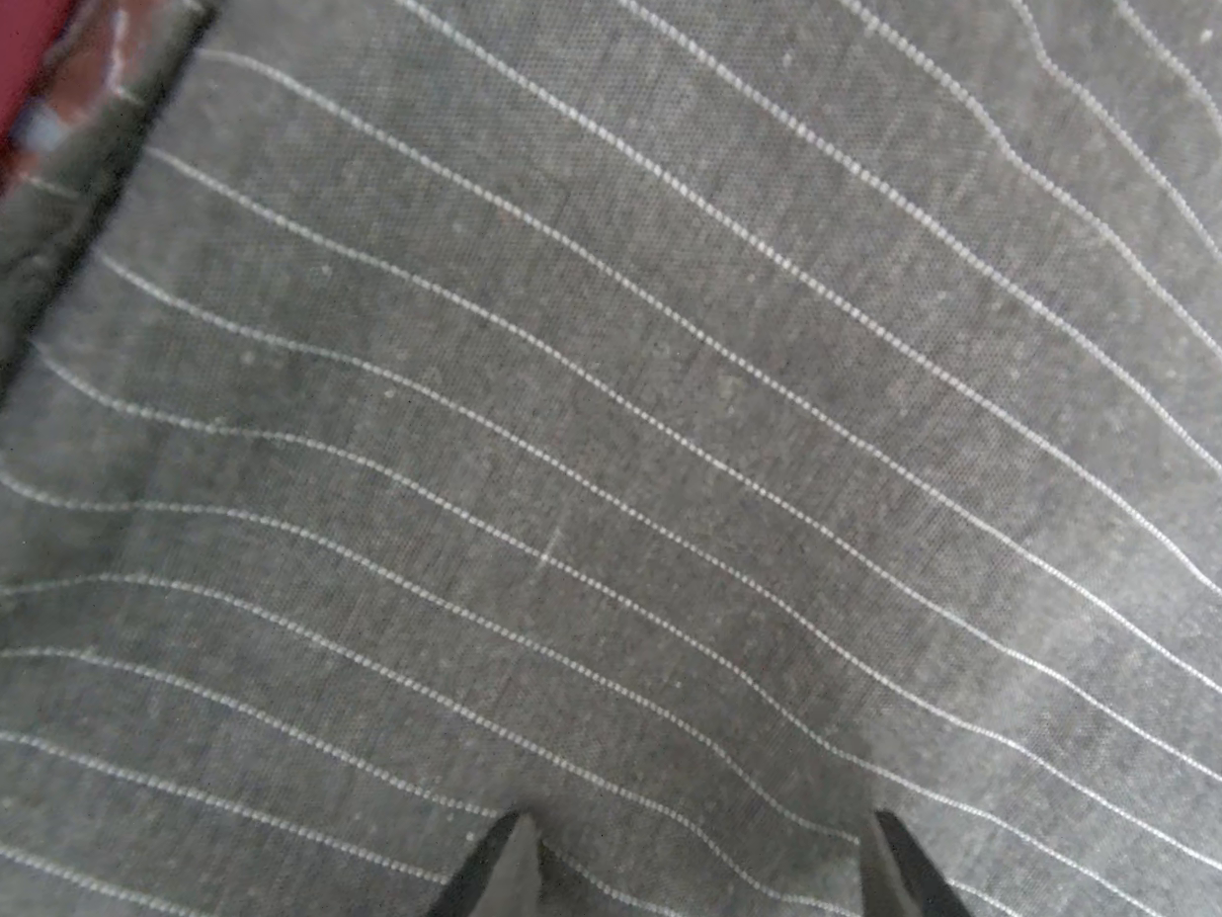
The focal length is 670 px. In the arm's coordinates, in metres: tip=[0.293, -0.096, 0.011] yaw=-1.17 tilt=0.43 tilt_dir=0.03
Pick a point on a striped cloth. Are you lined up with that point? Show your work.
Striped cloth: at (757, 363)
Spot straight below the gripper: (684, 828)
Error right in the image ≈ 0.010 m
Error up in the image ≈ 0.065 m
Image right, in the arm's axes = (cos(yaw), sin(yaw)) = (cos(-1.17), sin(-1.17)) = (0.390, -0.921)
Image up, in the arm's axes = (-sin(yaw), cos(yaw)) = (0.921, 0.390)
Move = error right × image right + error up × image up = 0.010 × (0.390, -0.921) + 0.065 × (0.921, 0.390) = (0.064, 0.016) m
Goal = tip + move = (0.293, -0.096) + (0.064, 0.016) = (0.357, -0.080) m
Distance to move = √(0.064² + 0.016²) = 0.066 m
Lined up (within 0.02 m)? 0.066 ≥ 0.02, so no
